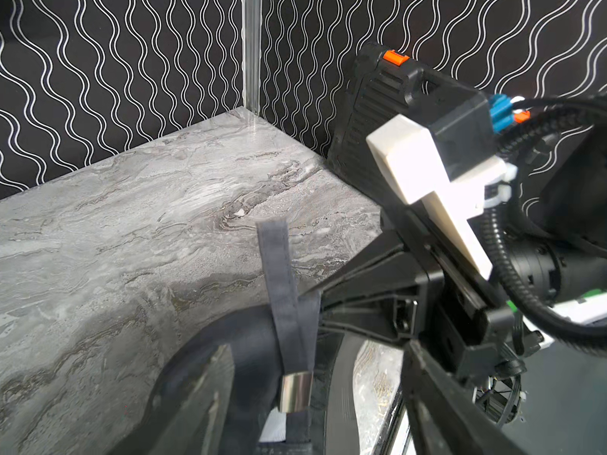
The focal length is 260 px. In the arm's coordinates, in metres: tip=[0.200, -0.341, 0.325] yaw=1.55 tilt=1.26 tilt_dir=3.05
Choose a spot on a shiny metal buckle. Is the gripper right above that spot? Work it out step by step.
Shiny metal buckle: at (295, 394)
Where the gripper would land: (292, 402)
Offset right in the picture ≈ 0.002 m
Offset up in the picture ≈ 0.003 m
Picture right, in the arm's axes = (cos(yaw), sin(yaw)) = (cos(1.55), sin(1.55)) = (0.021, 1.000)
Picture up, in the arm's axes = (-sin(yaw), cos(yaw)) = (-1.000, 0.021)
Move = offset right × picture right + offset up × picture up = 0.002 × (0.021, 1.000) + 0.003 × (-1.000, 0.021) = (-0.003, 0.002) m
Goal = tip + move = (0.200, -0.341) + (-0.003, 0.002) = (0.197, -0.339) m
Length of the move = √((-0.003)² + 0.002²) = 0.004 m
Lined up (within 0.02 m)? 0.004 < 0.02, so yes
